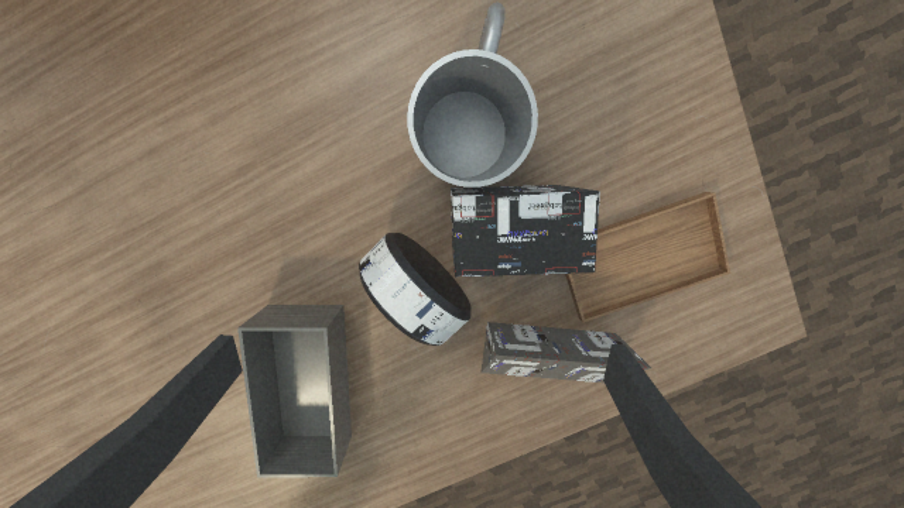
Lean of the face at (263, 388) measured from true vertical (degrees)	0
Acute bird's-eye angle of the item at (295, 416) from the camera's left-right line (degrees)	89
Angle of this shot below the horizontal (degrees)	77
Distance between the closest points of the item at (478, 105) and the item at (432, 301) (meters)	0.051
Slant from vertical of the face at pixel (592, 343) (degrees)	0
